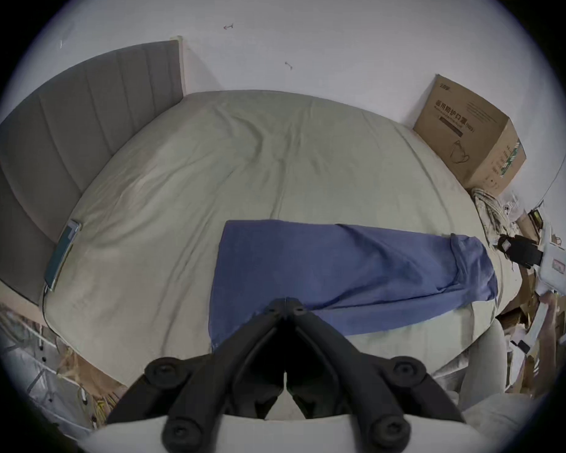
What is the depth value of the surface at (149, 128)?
Roughly 45.0 cm.
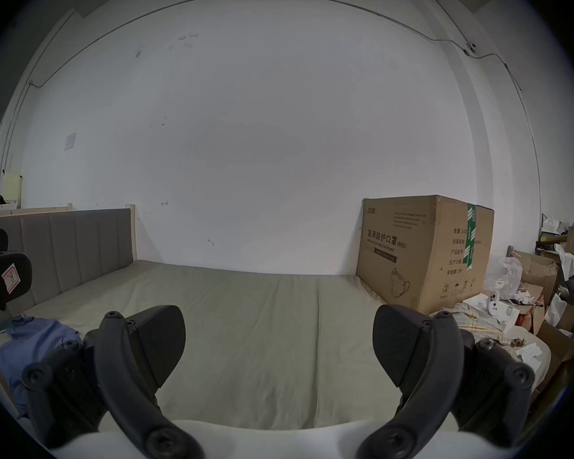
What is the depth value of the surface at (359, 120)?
Roughly 103.9 cm.
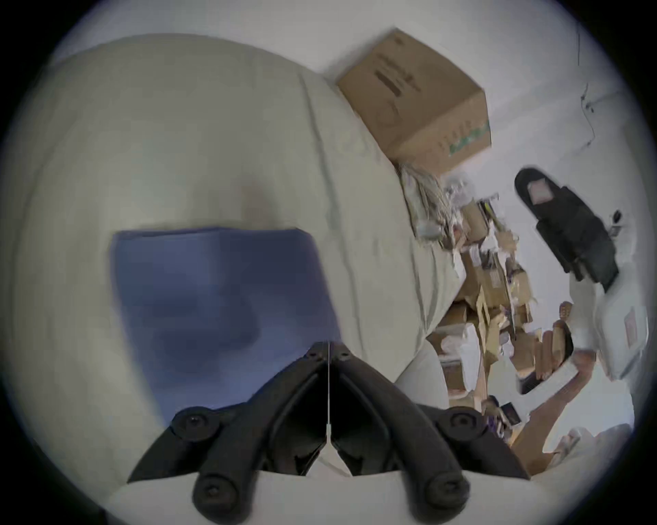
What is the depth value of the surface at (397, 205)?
Roughly 52.9 cm.
